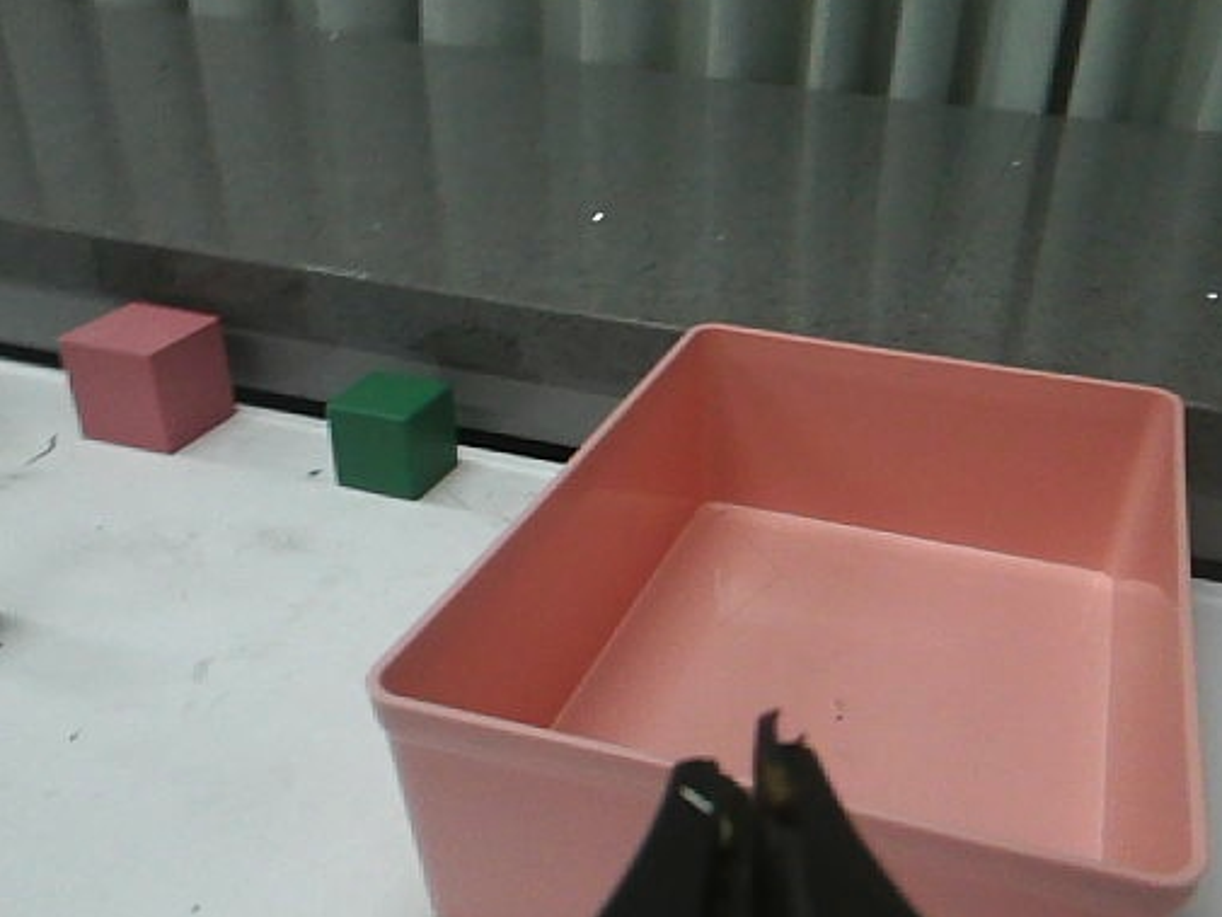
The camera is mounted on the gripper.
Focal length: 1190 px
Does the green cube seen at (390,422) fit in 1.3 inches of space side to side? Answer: Nope.
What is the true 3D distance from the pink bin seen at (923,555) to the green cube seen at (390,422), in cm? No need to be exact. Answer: 28 centimeters.
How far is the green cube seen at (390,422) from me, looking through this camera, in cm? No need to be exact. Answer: 62 centimeters.
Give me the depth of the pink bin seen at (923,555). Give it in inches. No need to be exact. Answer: 24 inches.
